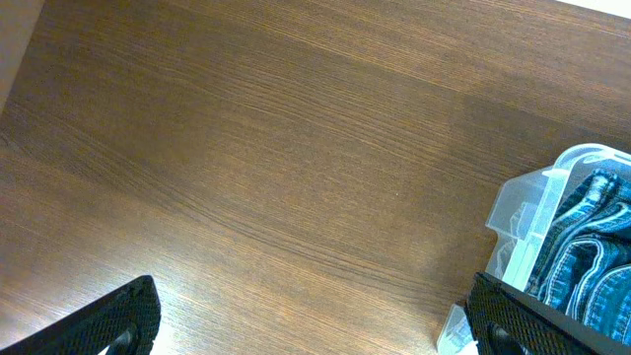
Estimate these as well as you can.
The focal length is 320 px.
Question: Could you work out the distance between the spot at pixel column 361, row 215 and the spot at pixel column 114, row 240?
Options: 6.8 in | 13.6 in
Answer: 13.6 in

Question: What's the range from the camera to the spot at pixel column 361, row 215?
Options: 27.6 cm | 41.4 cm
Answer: 41.4 cm

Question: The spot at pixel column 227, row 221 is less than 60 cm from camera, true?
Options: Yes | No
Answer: Yes

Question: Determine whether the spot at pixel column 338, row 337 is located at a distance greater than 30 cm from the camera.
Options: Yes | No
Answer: Yes

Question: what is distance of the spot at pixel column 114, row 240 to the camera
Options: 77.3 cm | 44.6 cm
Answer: 44.6 cm

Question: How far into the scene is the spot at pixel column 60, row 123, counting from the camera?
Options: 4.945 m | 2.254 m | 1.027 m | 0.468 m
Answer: 0.468 m

